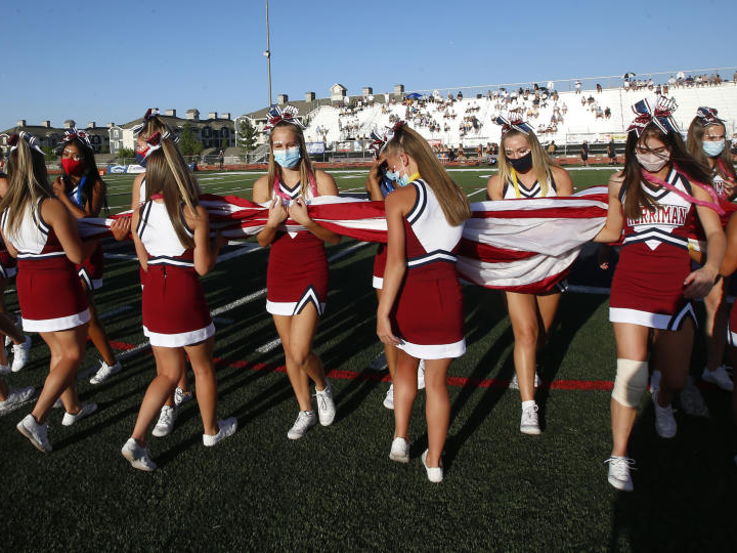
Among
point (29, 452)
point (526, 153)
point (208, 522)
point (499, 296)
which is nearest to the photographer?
point (208, 522)

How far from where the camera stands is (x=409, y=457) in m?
3.51

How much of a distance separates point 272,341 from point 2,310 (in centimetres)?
254

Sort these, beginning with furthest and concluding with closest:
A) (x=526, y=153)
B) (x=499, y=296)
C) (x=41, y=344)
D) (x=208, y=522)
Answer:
(x=499, y=296)
(x=41, y=344)
(x=526, y=153)
(x=208, y=522)

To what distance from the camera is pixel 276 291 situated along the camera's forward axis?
3.67m

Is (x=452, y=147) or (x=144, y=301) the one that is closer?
(x=144, y=301)

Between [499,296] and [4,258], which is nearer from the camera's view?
[4,258]

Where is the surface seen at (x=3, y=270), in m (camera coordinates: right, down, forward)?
(-2.94, -0.05, 4.43)

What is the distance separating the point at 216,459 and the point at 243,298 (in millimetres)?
4003

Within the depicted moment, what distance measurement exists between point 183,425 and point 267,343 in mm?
1776

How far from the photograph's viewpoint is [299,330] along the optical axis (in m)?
3.65

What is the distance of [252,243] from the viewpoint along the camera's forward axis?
11.5 m

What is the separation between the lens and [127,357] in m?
5.16

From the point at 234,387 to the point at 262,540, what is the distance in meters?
1.95

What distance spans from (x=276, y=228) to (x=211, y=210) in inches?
20.4

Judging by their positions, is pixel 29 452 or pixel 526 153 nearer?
pixel 29 452

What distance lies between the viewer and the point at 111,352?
4.79 meters

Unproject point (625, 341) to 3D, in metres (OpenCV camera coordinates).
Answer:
(1.35, 0.34, 3.15)

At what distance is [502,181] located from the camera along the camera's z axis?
14.3 ft

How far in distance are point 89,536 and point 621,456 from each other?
111 inches

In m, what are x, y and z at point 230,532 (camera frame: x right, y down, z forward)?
(-0.68, 1.27, 2.81)

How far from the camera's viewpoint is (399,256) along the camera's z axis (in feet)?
9.21

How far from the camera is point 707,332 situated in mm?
4851
